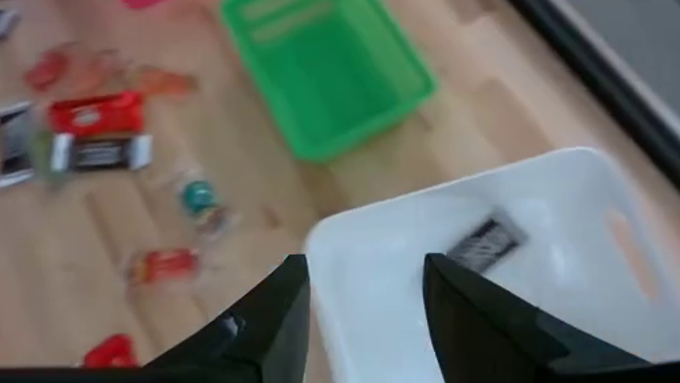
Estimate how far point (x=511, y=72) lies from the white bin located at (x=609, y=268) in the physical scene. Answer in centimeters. 18
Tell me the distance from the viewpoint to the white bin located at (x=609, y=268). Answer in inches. 11
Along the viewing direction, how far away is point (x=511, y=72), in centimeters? 38
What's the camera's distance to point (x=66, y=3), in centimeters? 43
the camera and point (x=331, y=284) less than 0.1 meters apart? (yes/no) No
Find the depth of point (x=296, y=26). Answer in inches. 15
